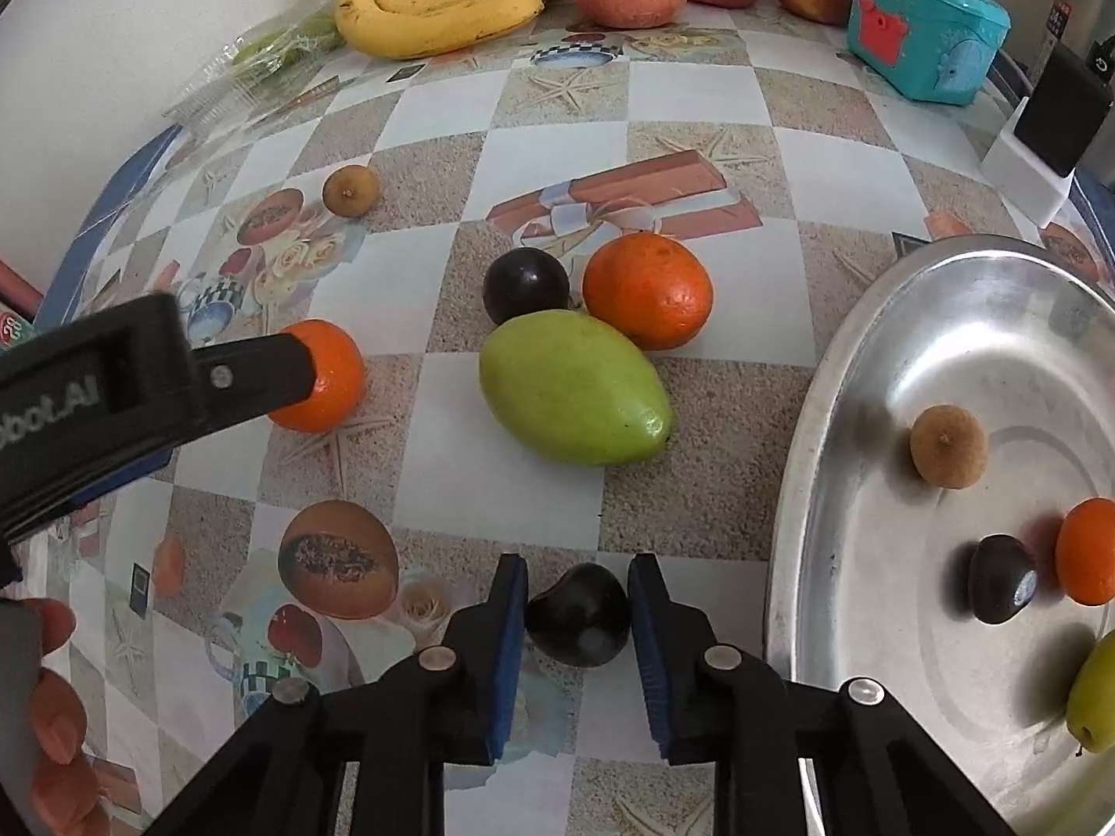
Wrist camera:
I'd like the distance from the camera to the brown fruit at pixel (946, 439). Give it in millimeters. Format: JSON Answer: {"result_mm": 105}
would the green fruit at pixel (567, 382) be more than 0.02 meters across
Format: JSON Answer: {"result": true}
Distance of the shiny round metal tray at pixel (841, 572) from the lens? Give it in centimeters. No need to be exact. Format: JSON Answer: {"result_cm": 12}
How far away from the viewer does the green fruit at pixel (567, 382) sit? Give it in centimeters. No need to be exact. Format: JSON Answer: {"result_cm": 11}
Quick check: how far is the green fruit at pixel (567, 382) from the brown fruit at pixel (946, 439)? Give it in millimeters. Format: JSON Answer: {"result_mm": 108}
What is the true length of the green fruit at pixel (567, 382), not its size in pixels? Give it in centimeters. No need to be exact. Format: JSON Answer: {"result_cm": 5}
